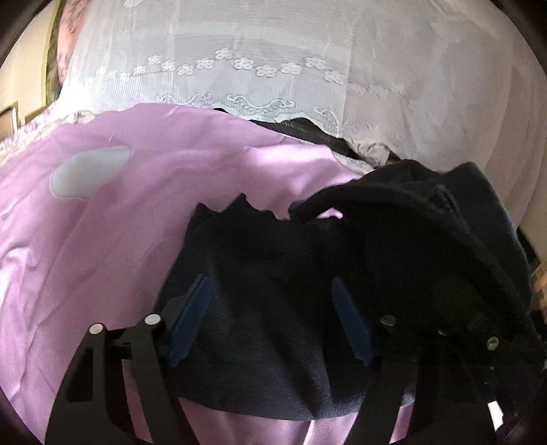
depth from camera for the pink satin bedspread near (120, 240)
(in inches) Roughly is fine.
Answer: I'd say 6 in.
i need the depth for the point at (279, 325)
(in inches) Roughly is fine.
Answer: I'd estimate 6 in.
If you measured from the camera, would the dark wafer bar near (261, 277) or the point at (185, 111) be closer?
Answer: I don't see any dark wafer bar in this image.
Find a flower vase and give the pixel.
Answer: There isn't a flower vase in this view.
